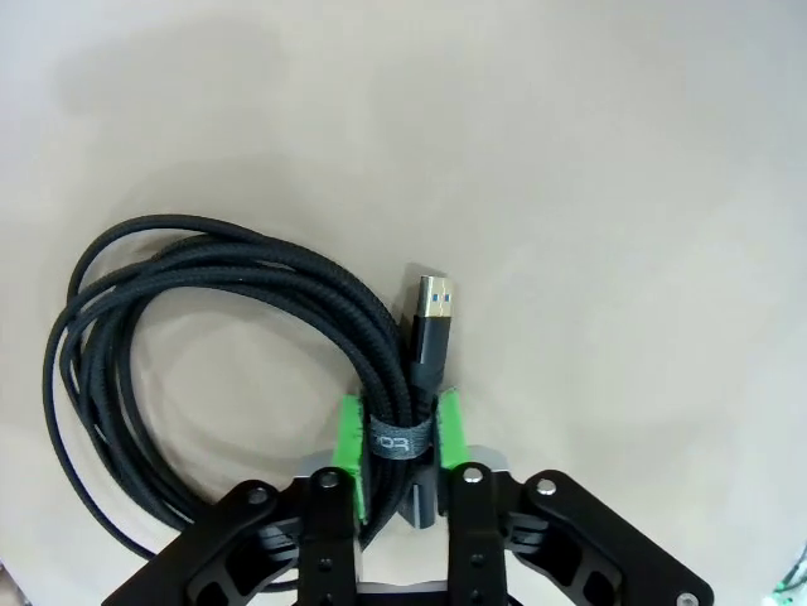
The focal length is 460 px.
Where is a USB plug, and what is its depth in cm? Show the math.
Pixel: (431, 320)
Opposite edges: (423, 390), (437, 277)
Apparent span = √((437 - 423)² + (390 - 277)²) = 114 px
Real span ≈ 3.4 cm
Distance = focal length · real span / apparent span = 460 · 3.4 / 114 = 13.7 cm
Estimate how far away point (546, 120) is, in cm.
12.8
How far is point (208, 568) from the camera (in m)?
0.079
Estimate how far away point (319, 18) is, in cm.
11.5
